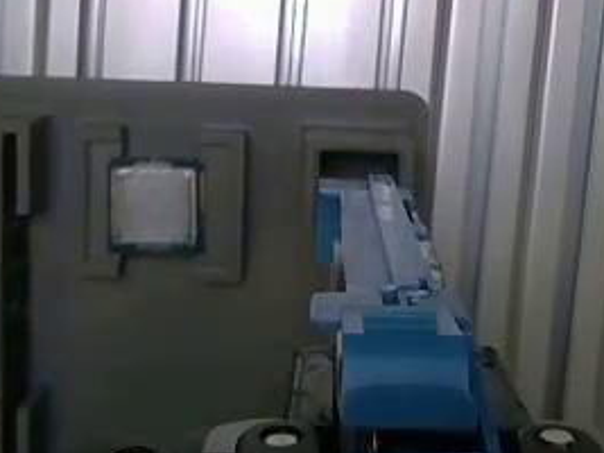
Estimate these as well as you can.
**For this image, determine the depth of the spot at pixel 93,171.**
I'd say 13.5in.

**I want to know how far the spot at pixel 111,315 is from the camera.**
Around 14.3in.

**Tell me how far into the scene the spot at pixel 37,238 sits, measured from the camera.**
Estimated at 14.0in.

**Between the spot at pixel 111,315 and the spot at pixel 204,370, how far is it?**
The distance is about 1.7in.

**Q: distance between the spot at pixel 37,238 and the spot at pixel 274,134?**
Approximately 4.0in.

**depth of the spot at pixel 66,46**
About 13.7in from the camera.

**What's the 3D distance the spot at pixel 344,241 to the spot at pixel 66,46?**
Around 7.2in, point to point.

